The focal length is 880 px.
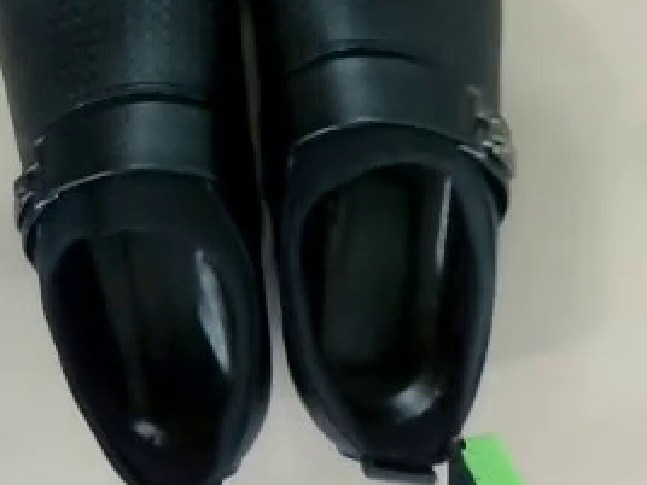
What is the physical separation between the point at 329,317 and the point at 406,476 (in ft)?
0.187

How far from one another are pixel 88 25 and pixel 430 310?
141mm

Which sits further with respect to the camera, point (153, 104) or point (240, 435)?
point (240, 435)

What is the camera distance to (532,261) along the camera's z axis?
36.9 centimetres

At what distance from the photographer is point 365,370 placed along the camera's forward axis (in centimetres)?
28.4

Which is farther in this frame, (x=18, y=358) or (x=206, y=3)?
(x=18, y=358)

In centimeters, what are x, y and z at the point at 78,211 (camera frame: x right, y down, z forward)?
(-7.0, -0.9, 24.6)

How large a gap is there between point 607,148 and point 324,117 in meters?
0.159

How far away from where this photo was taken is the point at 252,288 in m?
0.268

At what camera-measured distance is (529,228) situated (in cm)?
36.3

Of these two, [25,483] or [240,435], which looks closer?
[240,435]

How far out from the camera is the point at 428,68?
0.842ft

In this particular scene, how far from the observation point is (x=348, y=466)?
399mm

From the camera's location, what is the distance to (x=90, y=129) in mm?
248

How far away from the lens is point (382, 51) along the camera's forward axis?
0.832ft

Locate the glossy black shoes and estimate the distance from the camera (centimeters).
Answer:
(126, 104), 24.7 centimeters

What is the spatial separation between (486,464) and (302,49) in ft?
0.506

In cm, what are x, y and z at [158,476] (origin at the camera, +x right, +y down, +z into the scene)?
(-5.2, 7.7, 27.7)
